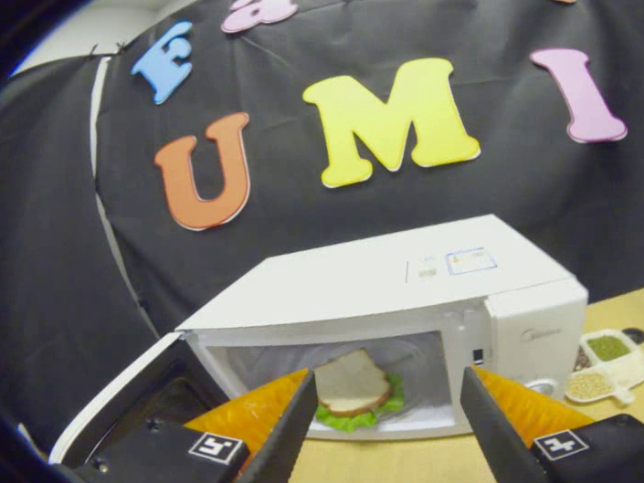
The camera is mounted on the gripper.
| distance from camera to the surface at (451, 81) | 51.9 cm. |
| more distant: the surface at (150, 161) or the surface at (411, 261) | The surface at (150, 161). |
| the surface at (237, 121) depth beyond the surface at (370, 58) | 9.6 cm. |
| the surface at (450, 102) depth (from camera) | 53.0 cm. |
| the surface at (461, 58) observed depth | 49.1 cm. |
